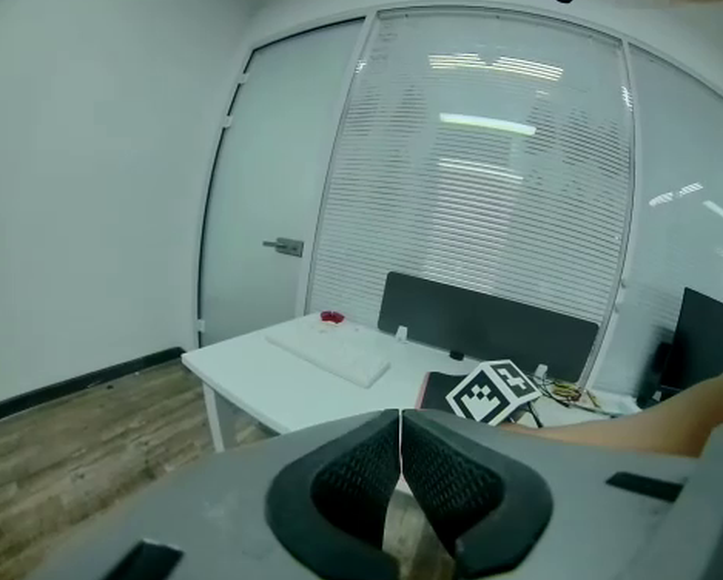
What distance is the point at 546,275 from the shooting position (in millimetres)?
651

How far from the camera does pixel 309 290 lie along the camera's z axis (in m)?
1.023

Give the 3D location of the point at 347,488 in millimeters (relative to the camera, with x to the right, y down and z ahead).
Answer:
(-7, 69, 67)

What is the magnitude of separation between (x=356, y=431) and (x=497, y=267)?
80.2 centimetres

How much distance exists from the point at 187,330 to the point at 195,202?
866 mm

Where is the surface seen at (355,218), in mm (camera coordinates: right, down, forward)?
(-28, -288, 919)

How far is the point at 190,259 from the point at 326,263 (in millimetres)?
1034

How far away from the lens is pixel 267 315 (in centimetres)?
116.9

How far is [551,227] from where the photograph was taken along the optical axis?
0.632 metres

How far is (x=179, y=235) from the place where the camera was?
131.9 cm

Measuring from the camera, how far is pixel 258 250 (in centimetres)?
115.7

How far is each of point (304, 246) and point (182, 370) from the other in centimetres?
139.3

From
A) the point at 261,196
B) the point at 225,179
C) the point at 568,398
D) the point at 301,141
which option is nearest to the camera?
the point at 568,398

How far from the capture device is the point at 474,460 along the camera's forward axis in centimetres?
5.8

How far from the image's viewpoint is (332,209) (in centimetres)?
95.8

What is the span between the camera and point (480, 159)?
710 millimetres

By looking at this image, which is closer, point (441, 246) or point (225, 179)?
point (441, 246)

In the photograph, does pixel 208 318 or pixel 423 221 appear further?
pixel 208 318

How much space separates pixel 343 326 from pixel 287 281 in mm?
387

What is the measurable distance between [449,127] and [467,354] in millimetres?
850

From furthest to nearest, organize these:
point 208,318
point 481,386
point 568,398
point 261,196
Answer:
point 208,318
point 261,196
point 568,398
point 481,386

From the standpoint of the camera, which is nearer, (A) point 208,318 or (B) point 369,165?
(B) point 369,165

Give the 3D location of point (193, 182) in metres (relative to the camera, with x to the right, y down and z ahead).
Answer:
(-1.067, -0.667, 1.263)
